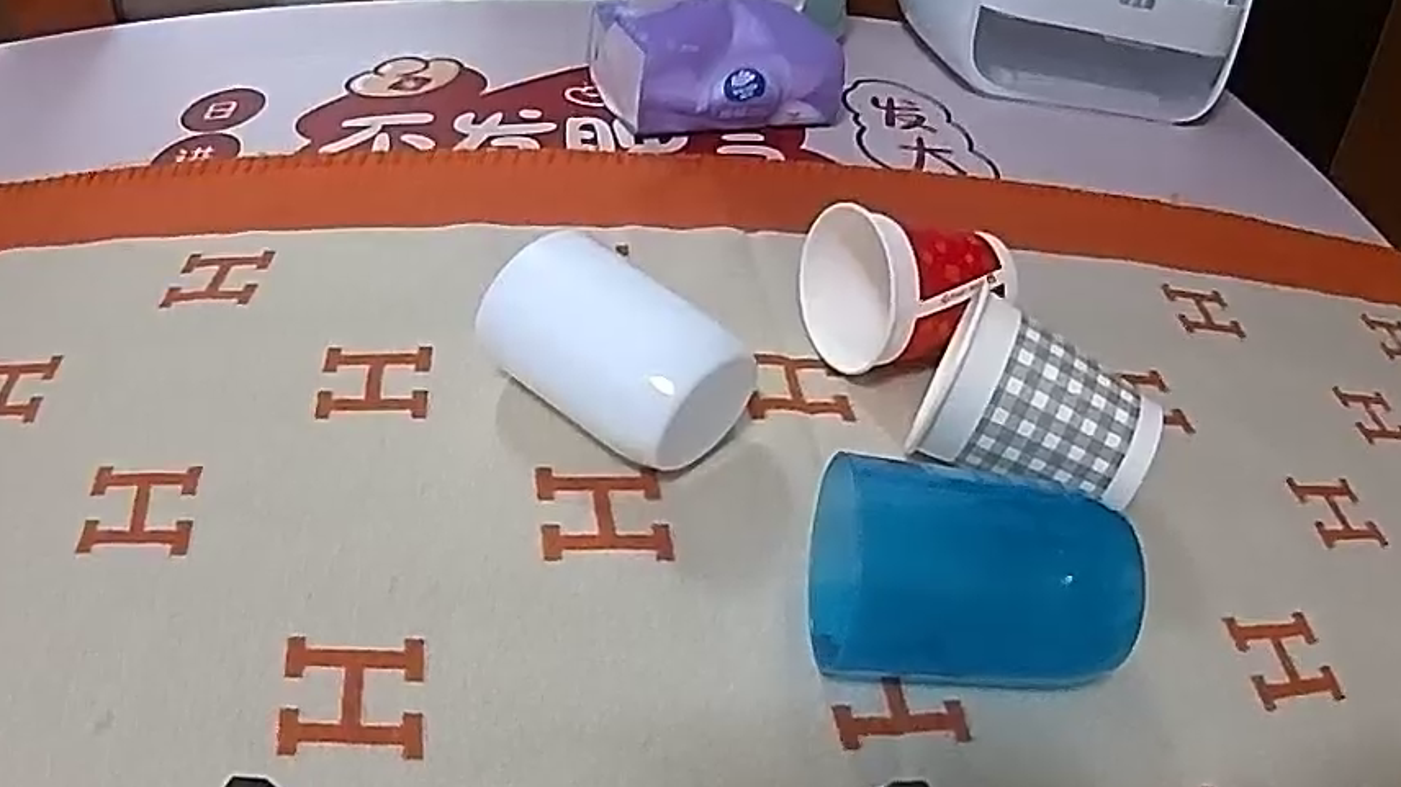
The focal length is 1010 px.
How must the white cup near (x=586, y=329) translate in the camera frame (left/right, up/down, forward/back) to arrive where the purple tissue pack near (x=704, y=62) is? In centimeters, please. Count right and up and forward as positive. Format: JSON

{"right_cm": 7, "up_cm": 20, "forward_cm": 19}

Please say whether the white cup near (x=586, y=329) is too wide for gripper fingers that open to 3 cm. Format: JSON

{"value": true}

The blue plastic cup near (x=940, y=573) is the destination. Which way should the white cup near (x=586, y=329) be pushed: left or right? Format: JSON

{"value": "right"}

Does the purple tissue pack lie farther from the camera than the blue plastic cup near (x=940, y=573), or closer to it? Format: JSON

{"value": "farther"}

